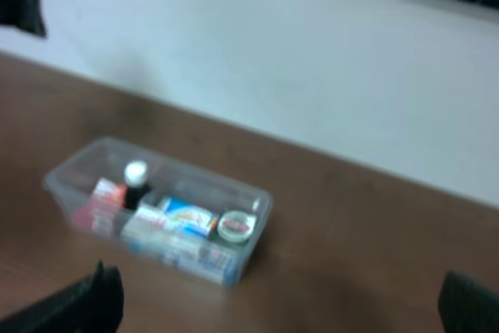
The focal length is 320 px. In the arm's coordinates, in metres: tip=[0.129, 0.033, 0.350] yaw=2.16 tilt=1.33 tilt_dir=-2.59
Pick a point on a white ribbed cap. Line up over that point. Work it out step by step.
White ribbed cap: at (137, 172)
Where the gripper would land: below the image
Offset right in the image: about -0.188 m
Offset up in the image: about 0.330 m
Image right, in the arm's axes = (cos(yaw), sin(yaw)) = (cos(2.16), sin(2.16)) = (-0.556, 0.831)
Image up, in the arm's axes = (-sin(yaw), cos(yaw)) = (-0.831, -0.556)
Move = offset right * image right + offset up * image up = -0.188 * (-0.556, 0.831) + 0.330 * (-0.831, -0.556) = (-0.170, -0.340) m
Target = tip + move = (0.129, 0.033) + (-0.170, -0.340) = (-0.041, -0.307) m
Distance to move = sqrt((-0.170)^2 + (-0.340)^2) = 0.380 m
Lined up already (within 0.02 m)? 0.380 >= 0.02, so no
